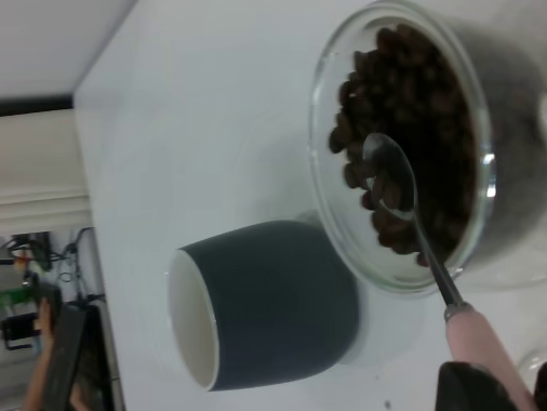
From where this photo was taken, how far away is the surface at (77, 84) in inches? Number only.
36.2
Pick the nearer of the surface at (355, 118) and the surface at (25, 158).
surface at (355, 118)
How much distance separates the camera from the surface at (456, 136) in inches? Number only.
7.5
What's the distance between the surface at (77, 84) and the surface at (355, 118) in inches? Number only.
30.2
